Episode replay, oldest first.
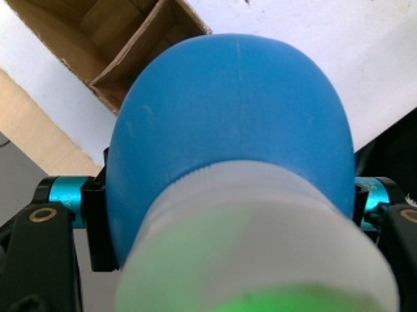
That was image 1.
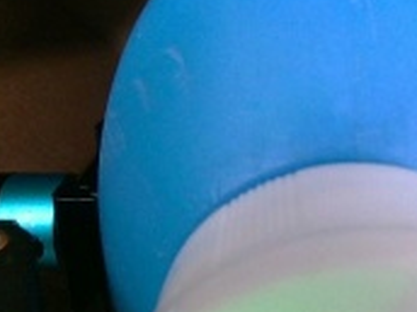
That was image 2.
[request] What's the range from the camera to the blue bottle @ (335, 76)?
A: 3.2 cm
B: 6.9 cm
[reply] B
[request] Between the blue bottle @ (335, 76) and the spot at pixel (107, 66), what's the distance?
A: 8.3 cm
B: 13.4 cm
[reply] B
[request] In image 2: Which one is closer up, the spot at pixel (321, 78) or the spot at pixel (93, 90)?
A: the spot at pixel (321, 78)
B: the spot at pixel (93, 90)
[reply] A
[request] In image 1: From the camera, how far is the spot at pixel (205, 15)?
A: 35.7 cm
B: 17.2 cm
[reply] A
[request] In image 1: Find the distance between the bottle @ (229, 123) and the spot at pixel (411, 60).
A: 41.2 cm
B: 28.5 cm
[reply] A
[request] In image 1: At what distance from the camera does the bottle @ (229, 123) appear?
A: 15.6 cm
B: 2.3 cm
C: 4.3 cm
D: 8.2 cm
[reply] D
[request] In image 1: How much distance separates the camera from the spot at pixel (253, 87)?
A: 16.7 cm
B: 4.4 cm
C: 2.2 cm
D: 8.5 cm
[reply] D
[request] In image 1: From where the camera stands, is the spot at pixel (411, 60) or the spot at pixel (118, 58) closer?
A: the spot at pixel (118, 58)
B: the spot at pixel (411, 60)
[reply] A
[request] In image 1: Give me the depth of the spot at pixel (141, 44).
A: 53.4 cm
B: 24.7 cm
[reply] B
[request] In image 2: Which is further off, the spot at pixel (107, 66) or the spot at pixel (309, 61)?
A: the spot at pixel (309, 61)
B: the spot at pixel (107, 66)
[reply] B
